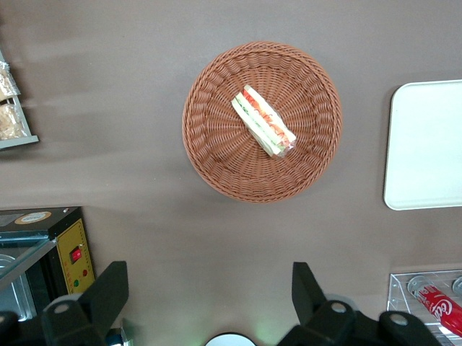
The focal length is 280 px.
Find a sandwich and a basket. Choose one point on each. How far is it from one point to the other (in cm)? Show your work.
Sandwich: pixel (264, 120), depth: about 47.6 cm
Basket: pixel (216, 155), depth: about 57.2 cm
Difference in the image plane: about 10.2 cm
Depth difference = 57.2 - 47.6 = 9.6 cm
Total distance = sqrt(difference in the image plane^2 + depth difference^2) = sqrt(10.2^2 + 9.6^2) = 14.0 cm
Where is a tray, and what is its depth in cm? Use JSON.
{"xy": [426, 143], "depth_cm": 57.9}
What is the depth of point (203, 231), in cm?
63.2
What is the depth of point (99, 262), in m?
0.652
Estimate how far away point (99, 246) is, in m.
0.641
